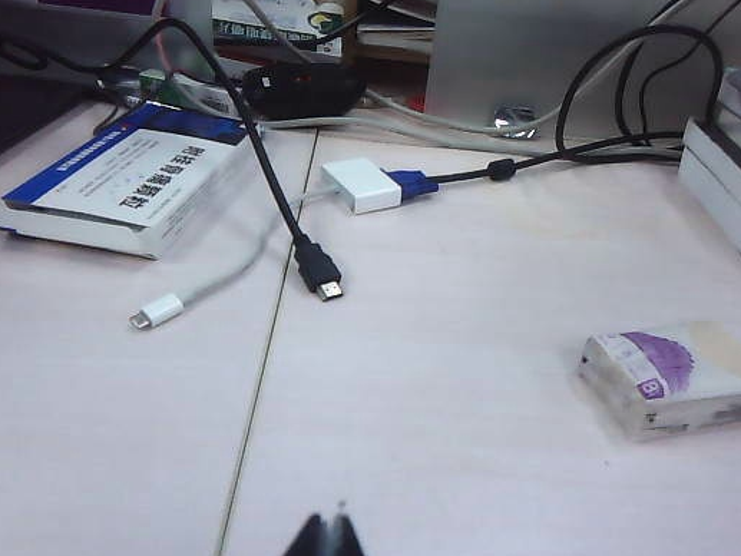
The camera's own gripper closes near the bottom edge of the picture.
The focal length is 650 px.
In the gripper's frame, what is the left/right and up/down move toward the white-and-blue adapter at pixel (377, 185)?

Aligning the claw with the white-and-blue adapter at pixel (377, 185) in the gripper's own frame takes 0.005 m to the left and 0.095 m down.

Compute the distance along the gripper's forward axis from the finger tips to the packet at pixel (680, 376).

The packet at pixel (680, 376) is 0.181 m ahead.

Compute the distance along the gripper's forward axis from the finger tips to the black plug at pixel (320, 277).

The black plug at pixel (320, 277) is 0.268 m ahead.

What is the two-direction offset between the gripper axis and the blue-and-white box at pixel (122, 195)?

To line the gripper up with the blue-and-white box at pixel (122, 195) in its own frame, it should move 0.163 m to the left and 0.075 m down.

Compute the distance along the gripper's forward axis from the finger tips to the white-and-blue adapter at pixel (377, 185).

The white-and-blue adapter at pixel (377, 185) is 0.391 m ahead.

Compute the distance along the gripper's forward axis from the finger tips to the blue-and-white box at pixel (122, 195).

The blue-and-white box at pixel (122, 195) is 0.318 m ahead.

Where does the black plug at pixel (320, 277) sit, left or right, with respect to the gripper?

Left!

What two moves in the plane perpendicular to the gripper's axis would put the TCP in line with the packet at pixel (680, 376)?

The sideways and vertical offset from the gripper's axis to the packet at pixel (680, 376) is 0.142 m to the right and 0.109 m down.

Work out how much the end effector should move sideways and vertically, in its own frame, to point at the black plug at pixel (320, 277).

Aligning the claw with the black plug at pixel (320, 277) in the gripper's own frame takes 0.035 m to the left and 0.105 m down.

